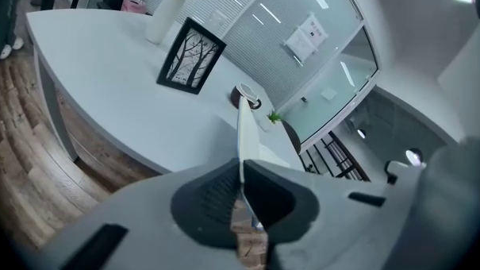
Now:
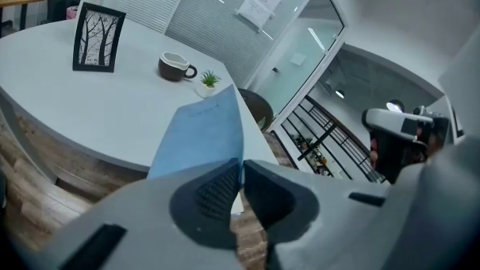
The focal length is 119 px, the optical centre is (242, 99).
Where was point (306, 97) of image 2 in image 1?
[330, 132]
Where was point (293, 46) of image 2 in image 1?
[325, 79]
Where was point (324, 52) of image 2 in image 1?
[355, 91]
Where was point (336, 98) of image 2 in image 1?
[356, 137]
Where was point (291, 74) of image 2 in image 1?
[320, 107]
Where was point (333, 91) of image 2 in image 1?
[355, 129]
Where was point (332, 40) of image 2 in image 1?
[365, 81]
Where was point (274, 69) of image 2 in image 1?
[302, 98]
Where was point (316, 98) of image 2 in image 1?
[337, 134]
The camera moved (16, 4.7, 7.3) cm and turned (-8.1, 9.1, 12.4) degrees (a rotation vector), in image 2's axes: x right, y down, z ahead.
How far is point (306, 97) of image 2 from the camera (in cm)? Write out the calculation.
Match in image 1: (330, 132)
Lens distortion: too large to triangulate
Depth by eye ≈ 196.1 cm
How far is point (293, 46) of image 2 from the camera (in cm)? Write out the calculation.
Match in image 1: (325, 79)
Lens distortion: too large to triangulate
Depth by eye ≈ 218.6 cm
